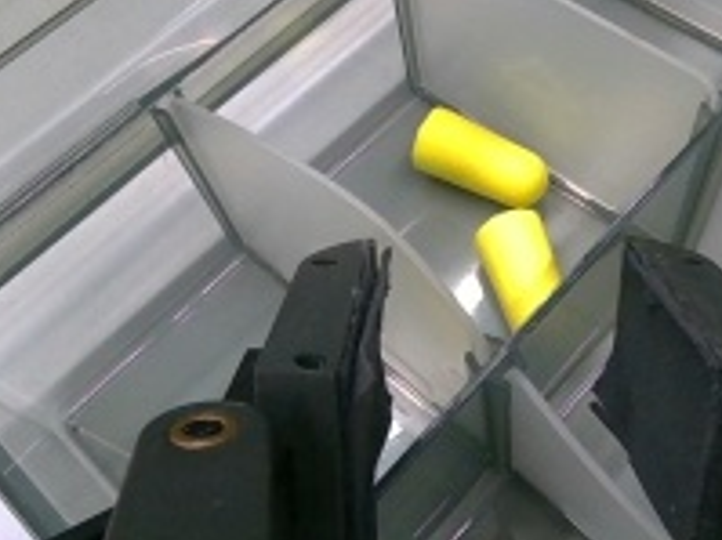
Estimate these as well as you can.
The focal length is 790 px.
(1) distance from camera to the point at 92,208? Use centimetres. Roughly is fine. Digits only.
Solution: 12
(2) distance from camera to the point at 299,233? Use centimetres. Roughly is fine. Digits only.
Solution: 13
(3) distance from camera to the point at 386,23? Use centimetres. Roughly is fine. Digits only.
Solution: 18
